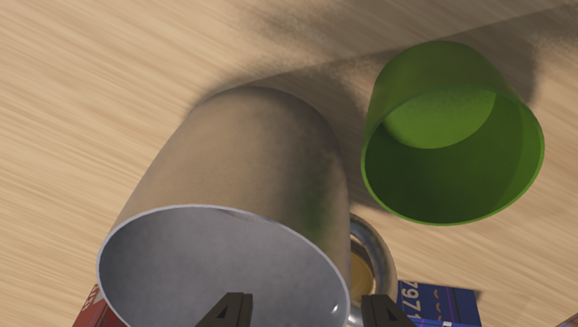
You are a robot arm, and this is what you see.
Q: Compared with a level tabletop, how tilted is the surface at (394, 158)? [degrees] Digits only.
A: 83
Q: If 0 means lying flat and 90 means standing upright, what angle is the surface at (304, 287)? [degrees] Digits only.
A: 88
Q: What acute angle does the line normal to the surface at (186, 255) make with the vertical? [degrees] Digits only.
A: 87
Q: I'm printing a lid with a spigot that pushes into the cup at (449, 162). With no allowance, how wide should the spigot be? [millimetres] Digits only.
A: 62
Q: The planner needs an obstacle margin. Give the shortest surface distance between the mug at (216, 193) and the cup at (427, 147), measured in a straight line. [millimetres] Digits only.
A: 10
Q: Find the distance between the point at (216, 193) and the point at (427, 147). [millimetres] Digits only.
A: 118
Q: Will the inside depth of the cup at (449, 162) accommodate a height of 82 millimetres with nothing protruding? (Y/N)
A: N
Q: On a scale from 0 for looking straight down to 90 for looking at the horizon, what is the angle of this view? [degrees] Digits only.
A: 37
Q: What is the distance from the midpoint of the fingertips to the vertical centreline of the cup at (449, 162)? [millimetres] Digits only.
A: 47
